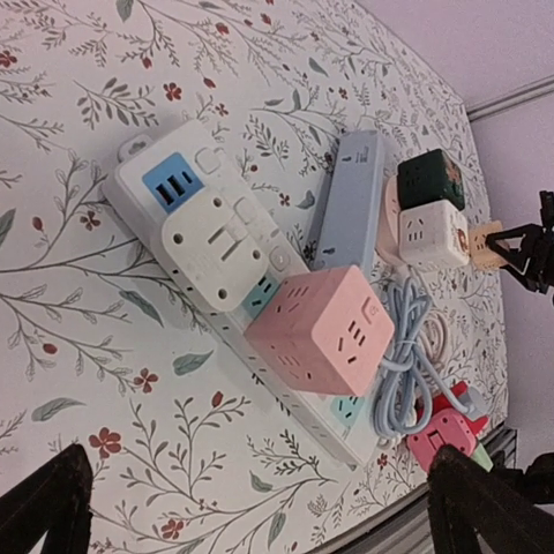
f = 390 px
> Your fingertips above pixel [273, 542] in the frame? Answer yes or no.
yes
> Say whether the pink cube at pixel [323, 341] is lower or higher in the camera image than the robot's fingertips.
higher
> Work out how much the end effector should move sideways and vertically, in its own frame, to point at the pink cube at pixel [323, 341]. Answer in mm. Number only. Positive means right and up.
33, -33
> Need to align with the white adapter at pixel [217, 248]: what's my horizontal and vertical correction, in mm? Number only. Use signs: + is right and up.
-25, 5
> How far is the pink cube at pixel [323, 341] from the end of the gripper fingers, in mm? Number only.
119
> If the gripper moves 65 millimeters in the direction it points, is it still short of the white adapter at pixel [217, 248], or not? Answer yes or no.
yes
